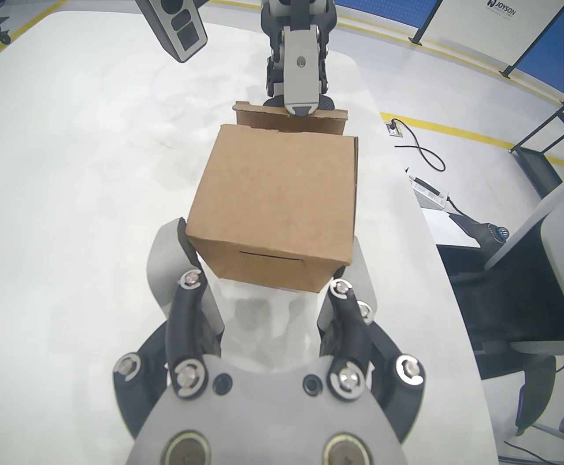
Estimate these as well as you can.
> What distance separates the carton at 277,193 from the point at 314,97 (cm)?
6.9 cm
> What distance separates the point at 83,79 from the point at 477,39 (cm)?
398.1 cm
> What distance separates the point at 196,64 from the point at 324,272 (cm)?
36.1 cm
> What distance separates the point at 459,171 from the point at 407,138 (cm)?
39.4 cm
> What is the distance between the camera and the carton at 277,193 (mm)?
109 mm
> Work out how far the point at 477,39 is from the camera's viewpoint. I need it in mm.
2166 mm
